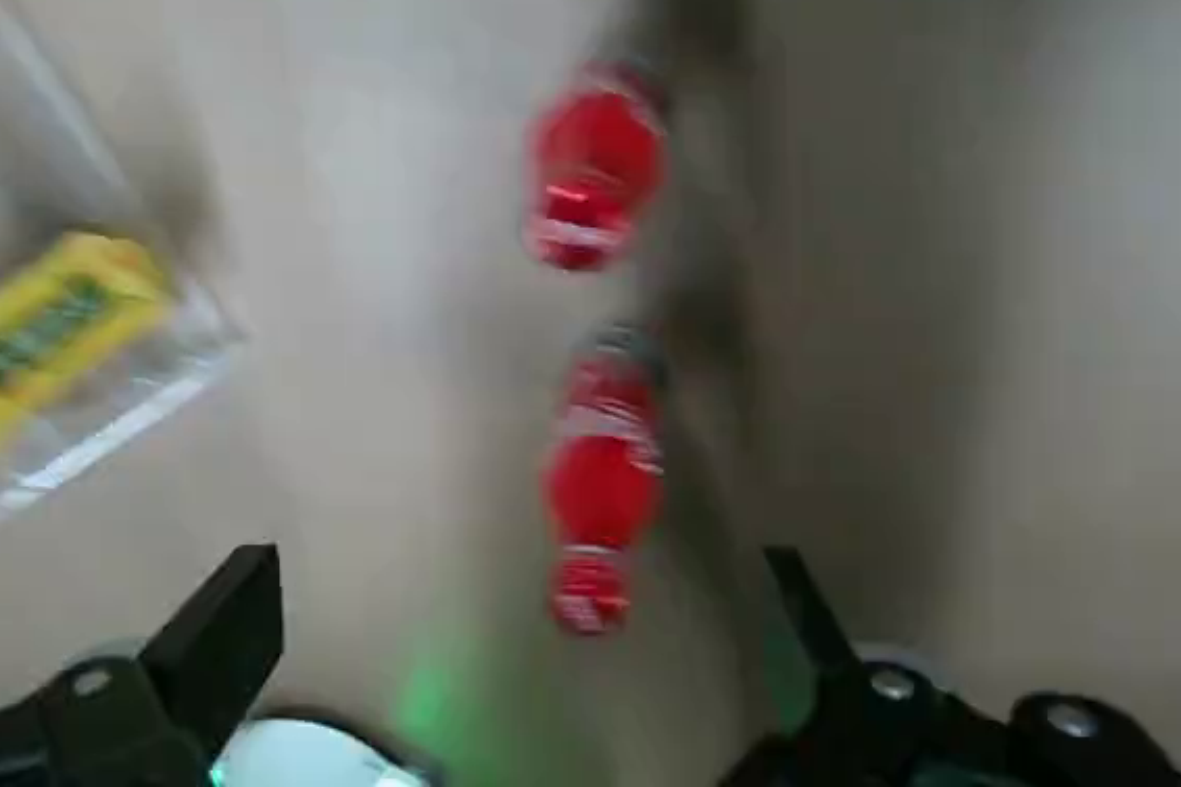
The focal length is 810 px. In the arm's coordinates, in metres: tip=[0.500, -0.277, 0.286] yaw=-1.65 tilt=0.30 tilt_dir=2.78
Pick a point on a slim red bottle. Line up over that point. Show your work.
Slim red bottle: at (601, 479)
Where the gripper would land: (606, 170)
Gap right in the image ≈ 0.005 m
Gap up in the image ≈ -0.104 m
Image right, in the arm's axes = (cos(yaw), sin(yaw)) = (cos(-1.65), sin(-1.65)) = (-0.079, -0.997)
Image up, in the arm's axes = (-sin(yaw), cos(yaw)) = (0.997, -0.079)
Move = gap right * image right + gap up * image up = 0.005 * (-0.079, -0.997) + (-0.104) * (0.997, -0.079) = (-0.104, 0.003) m
New position = tip + move = (0.500, -0.277) + (-0.104, 0.003) = (0.396, -0.274) m
Length of the move = sqrt((-0.104)^2 + 0.003^2) = 0.104 m
Lined up already (within 0.02 m)? 0.104 >= 0.02, so no
